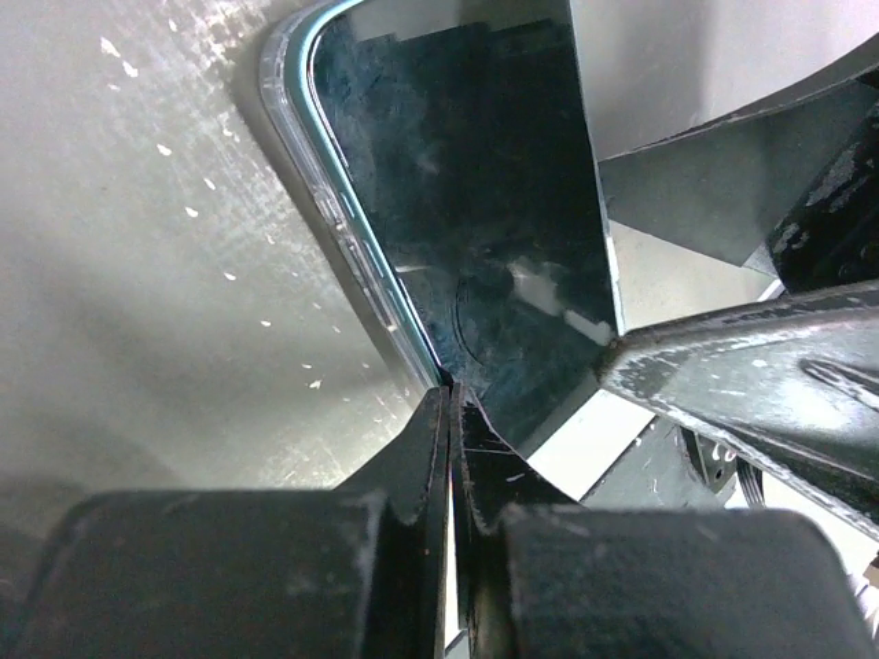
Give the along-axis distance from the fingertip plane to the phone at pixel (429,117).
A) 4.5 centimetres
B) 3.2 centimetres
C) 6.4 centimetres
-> A) 4.5 centimetres
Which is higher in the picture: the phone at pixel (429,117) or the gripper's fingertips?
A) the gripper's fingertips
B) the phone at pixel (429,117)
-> B) the phone at pixel (429,117)
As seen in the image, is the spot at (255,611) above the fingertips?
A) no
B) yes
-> A) no
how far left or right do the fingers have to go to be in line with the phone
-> 0.6 centimetres left
